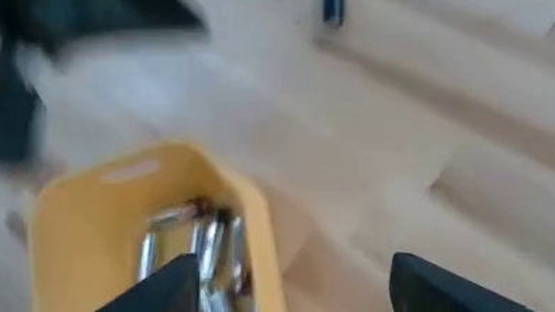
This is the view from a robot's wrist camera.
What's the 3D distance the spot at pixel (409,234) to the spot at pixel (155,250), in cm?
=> 18.0 cm
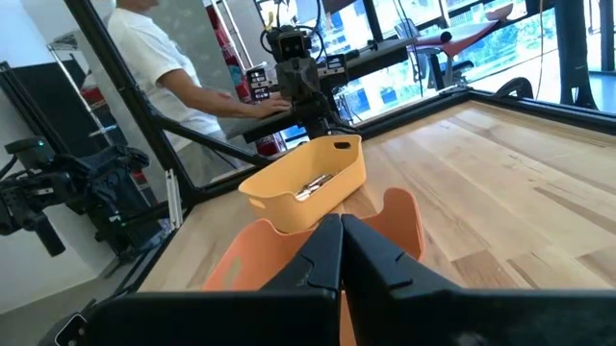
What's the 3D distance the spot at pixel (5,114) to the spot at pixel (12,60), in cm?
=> 39.4 cm
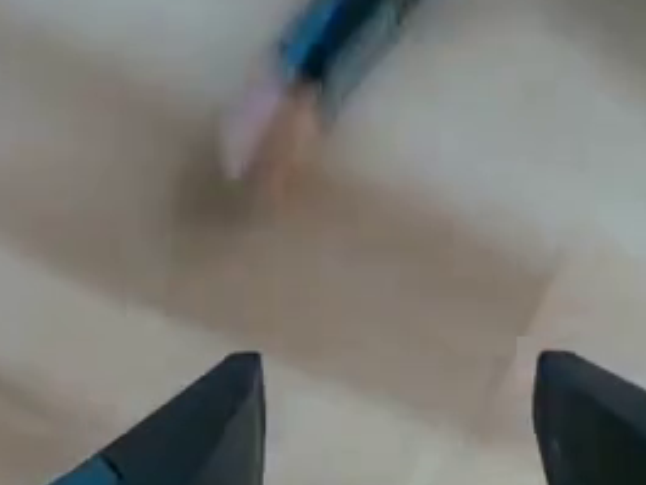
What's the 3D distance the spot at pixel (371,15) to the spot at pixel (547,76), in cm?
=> 3.2 cm
